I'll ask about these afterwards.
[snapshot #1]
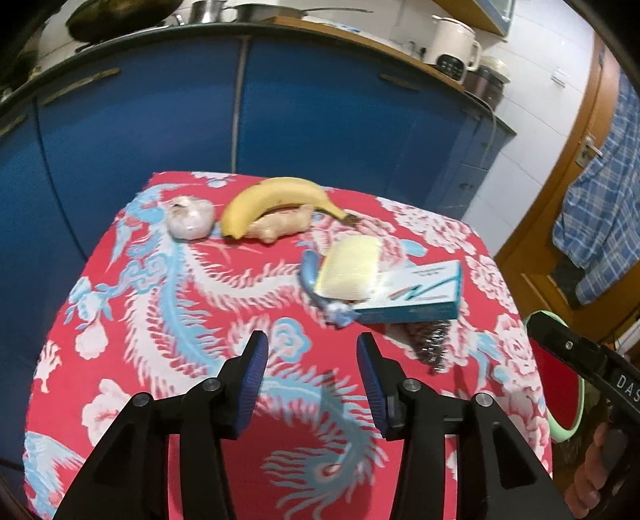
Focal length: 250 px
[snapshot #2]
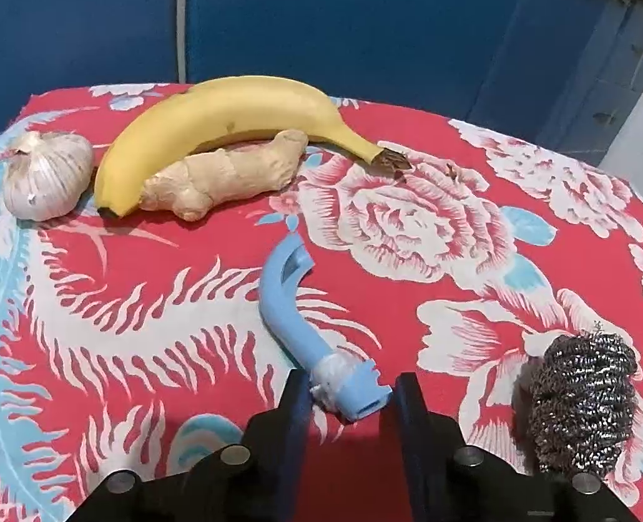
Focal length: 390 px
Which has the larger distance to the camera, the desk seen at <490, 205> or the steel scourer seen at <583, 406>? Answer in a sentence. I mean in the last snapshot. I think the desk.
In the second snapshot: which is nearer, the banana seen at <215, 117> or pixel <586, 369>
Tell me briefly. Pixel <586, 369>, by the look of it.
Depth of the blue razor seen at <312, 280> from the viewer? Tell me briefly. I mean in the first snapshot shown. 219 mm or so.
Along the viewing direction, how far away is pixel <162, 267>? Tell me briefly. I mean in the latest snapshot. Close to 155 mm.
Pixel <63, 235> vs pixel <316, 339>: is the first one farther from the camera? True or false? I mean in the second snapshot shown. True.
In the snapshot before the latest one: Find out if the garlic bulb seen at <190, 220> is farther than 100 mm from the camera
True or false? True.
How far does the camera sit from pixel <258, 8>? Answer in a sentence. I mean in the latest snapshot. Pixel <258, 8> sits about 344 mm away.
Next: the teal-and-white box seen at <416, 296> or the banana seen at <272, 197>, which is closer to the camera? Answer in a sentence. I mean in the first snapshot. The closer one is the teal-and-white box.
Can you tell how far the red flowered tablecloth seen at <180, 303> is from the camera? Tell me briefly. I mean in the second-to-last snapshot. Depth: 191 mm.
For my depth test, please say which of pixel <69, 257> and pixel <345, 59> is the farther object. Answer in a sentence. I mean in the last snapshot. The more distant is pixel <345, 59>.
